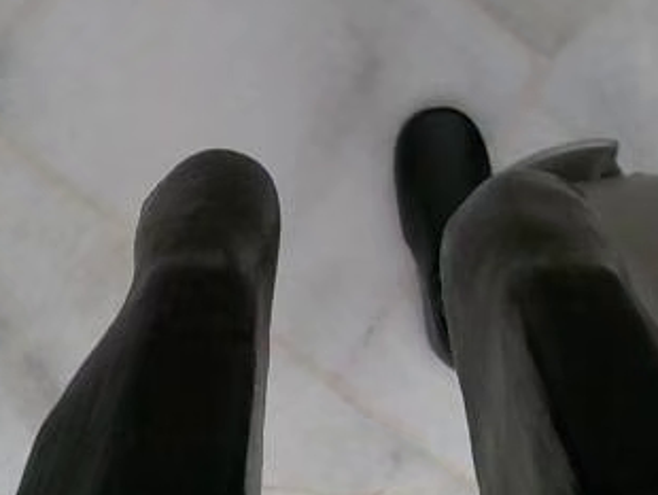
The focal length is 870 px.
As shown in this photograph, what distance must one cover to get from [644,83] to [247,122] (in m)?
0.284

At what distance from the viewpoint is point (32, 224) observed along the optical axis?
0.638 meters

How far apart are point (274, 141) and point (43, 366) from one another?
246mm

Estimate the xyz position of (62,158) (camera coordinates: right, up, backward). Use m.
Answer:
(-0.196, 0.066, -0.628)

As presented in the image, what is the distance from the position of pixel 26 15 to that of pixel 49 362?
0.258 m

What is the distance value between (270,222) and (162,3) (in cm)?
54.7

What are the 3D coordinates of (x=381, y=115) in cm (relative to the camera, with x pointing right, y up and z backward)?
(3.7, 9.5, -61.9)

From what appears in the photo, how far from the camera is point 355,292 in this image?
0.644 meters

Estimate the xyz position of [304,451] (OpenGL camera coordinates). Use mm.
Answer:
(-19, -152, -667)

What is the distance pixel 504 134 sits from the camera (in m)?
0.621

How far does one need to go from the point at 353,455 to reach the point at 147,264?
608 millimetres

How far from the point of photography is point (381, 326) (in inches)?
25.53

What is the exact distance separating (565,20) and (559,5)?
0.037 ft

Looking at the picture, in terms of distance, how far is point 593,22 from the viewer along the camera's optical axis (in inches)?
23.88

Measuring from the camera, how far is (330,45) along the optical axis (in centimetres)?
61.0

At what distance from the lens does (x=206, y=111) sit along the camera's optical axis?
0.620m

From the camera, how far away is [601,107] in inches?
24.32

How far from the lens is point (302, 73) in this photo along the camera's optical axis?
2.014ft
